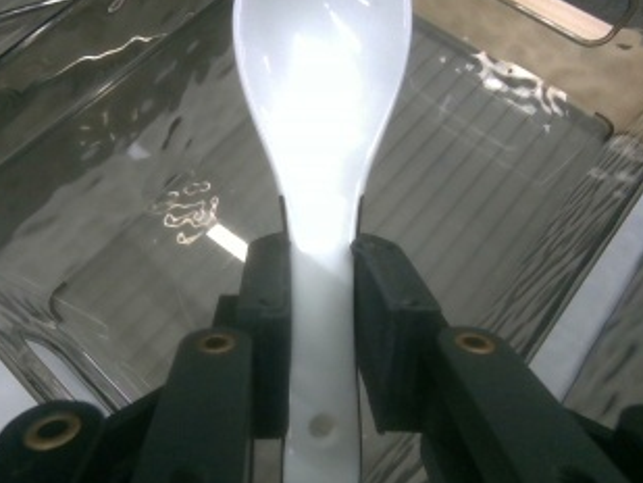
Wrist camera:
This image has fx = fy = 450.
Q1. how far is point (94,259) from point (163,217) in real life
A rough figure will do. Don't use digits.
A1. Four centimetres.

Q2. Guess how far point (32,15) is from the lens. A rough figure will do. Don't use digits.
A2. Twenty-five centimetres.

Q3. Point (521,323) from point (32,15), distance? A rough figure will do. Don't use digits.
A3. Thirty centimetres.

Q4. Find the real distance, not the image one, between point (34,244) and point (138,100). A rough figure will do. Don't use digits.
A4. Seven centimetres.

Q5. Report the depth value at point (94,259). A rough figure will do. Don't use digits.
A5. Twenty centimetres.

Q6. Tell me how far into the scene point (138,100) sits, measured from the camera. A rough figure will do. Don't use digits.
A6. Sixteen centimetres.

